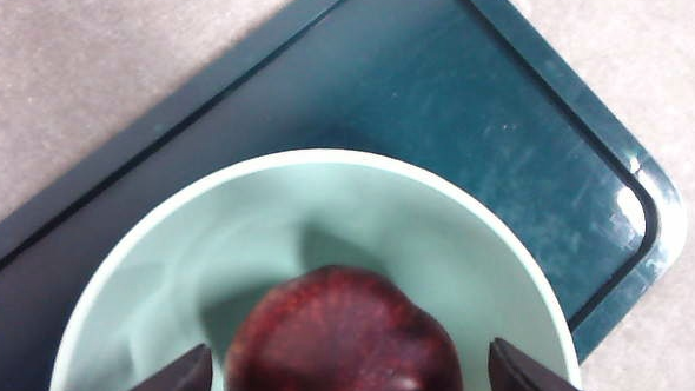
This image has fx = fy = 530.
* **horizontal and vertical end effector correction for the pale green bowl at (322,198):** 0.4 in left / 1.0 in up
* **L/R offset from the fingertips to the plum at (344,388):** 0.1 in left
* **tool tip to the pale green bowl at (322,198) along axis:** 1.6 in
